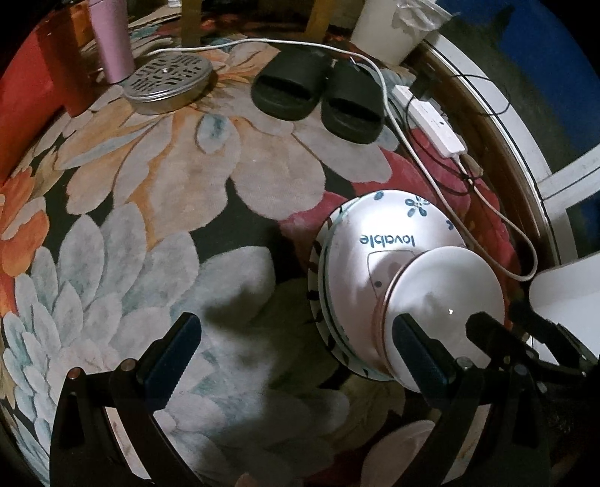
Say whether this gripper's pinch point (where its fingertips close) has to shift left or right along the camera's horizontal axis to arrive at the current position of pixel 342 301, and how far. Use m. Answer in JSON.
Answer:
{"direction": "right", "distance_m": 0.035}

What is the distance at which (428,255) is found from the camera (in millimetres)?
144

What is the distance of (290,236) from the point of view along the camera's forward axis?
233 millimetres

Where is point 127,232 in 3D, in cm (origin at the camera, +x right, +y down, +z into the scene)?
(-17.8, -1.8, 19.1)

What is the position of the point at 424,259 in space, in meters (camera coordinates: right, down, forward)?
(0.088, 0.007, 0.145)

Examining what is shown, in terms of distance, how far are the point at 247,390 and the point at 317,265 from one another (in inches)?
5.27

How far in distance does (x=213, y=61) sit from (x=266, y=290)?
0.401m

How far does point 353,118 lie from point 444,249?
243 mm

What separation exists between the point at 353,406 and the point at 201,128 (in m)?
0.367

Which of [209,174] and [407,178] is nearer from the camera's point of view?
[209,174]

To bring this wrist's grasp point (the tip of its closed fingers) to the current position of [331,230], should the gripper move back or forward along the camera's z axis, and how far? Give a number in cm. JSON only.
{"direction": "forward", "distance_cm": 5.5}

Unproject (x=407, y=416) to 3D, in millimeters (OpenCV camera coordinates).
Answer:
(129, 199, 200)

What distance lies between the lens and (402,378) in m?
0.126

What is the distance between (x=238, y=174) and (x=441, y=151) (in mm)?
356

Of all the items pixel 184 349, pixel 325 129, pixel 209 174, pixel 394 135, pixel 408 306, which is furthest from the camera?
pixel 394 135

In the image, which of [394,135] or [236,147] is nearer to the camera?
[236,147]

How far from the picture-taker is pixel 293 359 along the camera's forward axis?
0.200m

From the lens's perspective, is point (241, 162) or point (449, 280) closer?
point (449, 280)

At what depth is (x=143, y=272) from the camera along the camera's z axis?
0.186 meters

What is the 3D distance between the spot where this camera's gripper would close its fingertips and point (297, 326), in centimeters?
8.8

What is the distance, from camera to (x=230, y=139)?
0.248 meters

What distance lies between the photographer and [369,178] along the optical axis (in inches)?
11.09

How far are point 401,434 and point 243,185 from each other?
33.2cm

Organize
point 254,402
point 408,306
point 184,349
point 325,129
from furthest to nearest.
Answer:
point 325,129, point 254,402, point 408,306, point 184,349

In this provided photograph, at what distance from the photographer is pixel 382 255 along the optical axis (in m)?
0.221

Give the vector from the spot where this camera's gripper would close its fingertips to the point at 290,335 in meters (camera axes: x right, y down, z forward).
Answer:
(-0.008, 0.045, 0.076)

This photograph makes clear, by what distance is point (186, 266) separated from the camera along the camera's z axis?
0.200 m
